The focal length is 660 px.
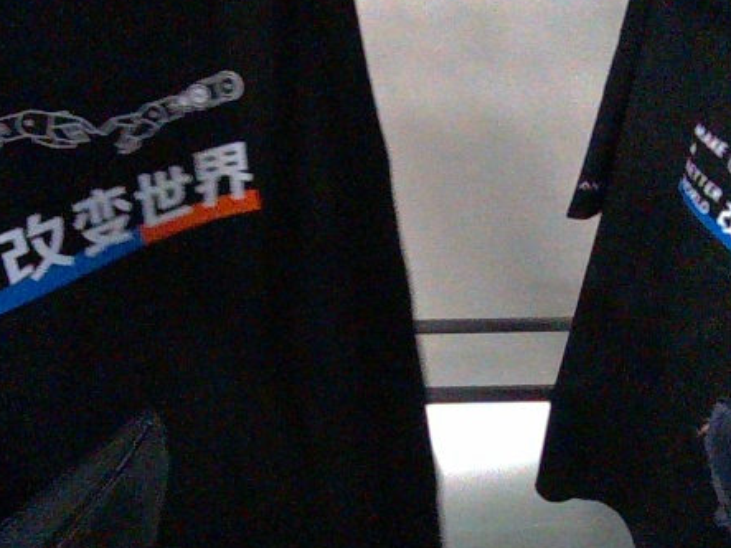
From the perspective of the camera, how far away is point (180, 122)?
318mm

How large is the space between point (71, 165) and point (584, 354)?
703 millimetres

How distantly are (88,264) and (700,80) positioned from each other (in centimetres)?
54.2

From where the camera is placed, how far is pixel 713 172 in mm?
599

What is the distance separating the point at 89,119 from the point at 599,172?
1.865 ft

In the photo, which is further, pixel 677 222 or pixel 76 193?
pixel 677 222

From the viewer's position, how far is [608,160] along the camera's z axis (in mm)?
716

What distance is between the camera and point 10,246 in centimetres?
30.9

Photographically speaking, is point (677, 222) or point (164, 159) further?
point (677, 222)

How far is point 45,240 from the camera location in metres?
0.315

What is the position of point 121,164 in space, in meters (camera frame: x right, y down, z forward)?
(-0.119, -0.053, 0.319)

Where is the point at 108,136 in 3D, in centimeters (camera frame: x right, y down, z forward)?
(-12.2, -6.5, 31.1)

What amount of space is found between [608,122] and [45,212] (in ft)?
1.885

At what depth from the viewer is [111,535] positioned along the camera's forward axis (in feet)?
0.271

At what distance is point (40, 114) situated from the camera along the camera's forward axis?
0.295 m

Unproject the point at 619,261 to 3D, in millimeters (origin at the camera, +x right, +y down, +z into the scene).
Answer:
(290, -14, 747)

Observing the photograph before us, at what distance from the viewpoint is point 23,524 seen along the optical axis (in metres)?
0.075

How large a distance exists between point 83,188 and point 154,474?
0.252 meters

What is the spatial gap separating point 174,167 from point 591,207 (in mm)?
540

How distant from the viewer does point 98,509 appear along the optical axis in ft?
0.262
